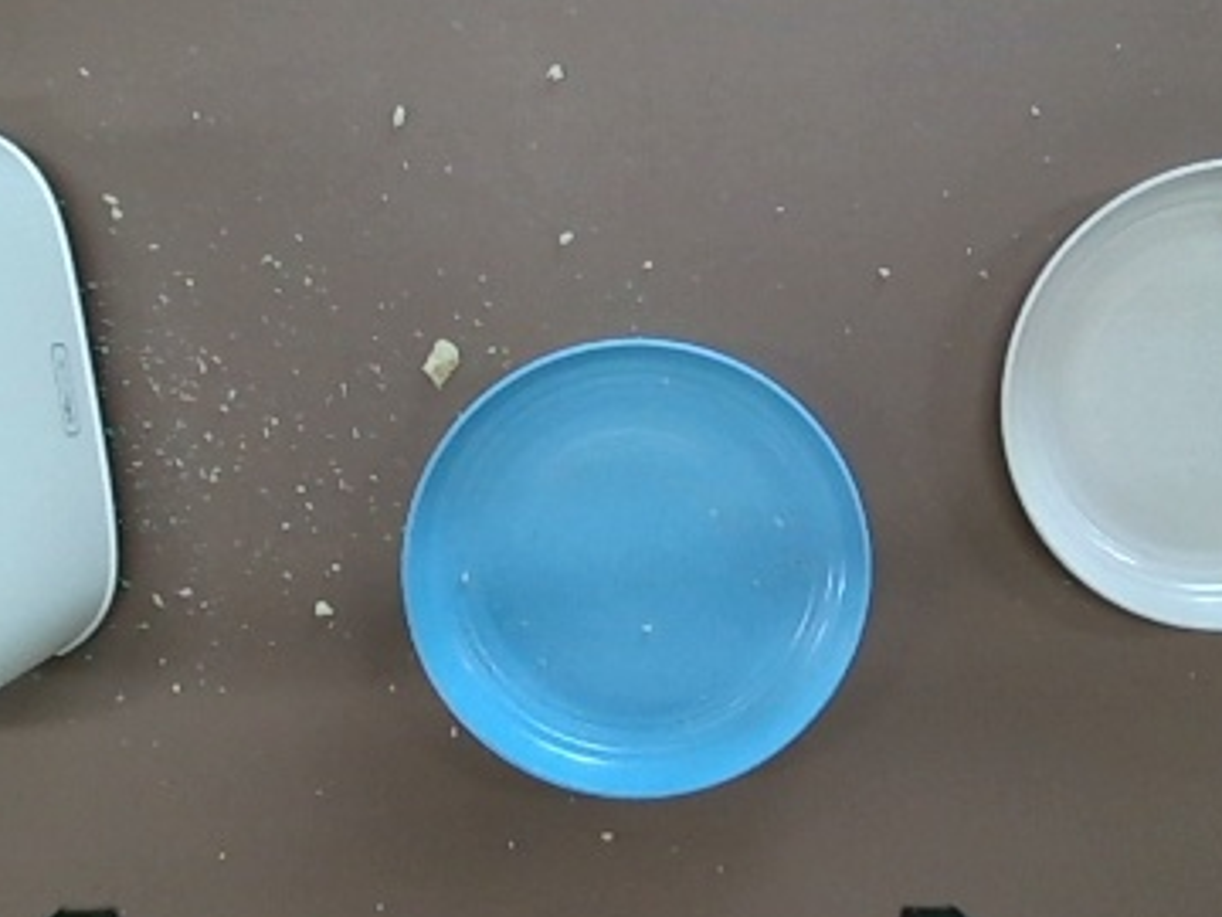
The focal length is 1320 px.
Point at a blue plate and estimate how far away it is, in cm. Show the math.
Position in the image: (636, 524)
Endpoints: (405, 568), (870, 568)
Size in pixels = 870 − 405 = 465 px
True size ≈ 19.7 cm
Distance from the camera = focal length × true size ÷ size in pixels = 1320 × 19.7 ÷ 465 = 55.9 cm
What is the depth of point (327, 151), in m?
0.558
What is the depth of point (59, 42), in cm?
55.4
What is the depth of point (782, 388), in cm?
54.5
